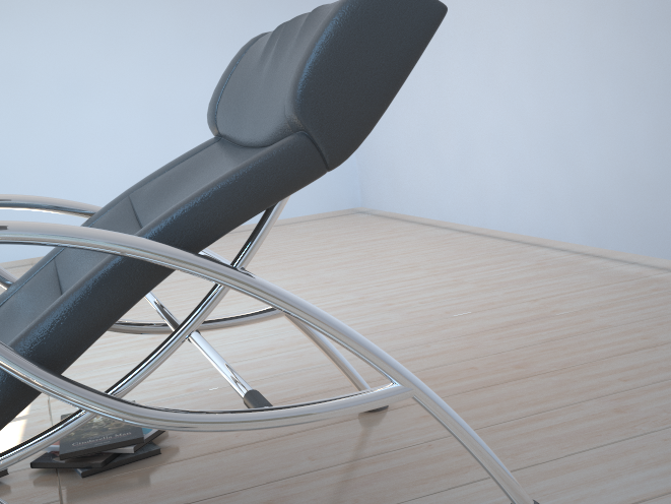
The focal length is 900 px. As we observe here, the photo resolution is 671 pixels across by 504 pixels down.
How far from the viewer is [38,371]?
128 centimetres

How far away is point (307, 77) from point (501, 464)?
0.73 m

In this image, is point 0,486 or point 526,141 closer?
point 0,486

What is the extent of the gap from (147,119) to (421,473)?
461 cm

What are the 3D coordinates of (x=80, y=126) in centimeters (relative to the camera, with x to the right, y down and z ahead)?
(-167, -82, 591)

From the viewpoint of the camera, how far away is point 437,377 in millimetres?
2492

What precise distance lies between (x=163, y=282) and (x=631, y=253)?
2.28 meters

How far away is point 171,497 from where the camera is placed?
1909mm

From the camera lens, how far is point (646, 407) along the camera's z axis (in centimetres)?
207

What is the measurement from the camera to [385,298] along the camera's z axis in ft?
11.8

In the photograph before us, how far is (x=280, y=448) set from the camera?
2.11 meters

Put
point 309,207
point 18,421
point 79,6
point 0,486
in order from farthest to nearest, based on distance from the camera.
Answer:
point 309,207, point 79,6, point 18,421, point 0,486

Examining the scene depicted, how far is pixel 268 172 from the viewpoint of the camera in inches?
54.8

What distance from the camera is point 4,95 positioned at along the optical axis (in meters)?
5.73

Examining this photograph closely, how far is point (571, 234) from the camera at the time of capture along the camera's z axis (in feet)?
13.4

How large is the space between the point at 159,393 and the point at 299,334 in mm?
645

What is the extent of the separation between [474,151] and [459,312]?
5.92ft

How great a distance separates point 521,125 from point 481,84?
1.37 ft

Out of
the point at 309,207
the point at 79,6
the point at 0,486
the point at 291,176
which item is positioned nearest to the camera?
the point at 291,176

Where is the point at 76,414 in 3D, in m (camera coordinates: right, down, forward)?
(-0.39, 0.24, 1.37)

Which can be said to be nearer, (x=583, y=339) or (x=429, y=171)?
(x=583, y=339)

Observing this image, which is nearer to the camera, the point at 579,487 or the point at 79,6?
the point at 579,487

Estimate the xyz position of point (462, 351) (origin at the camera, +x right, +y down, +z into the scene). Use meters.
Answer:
(0.38, 0.30, 2.72)
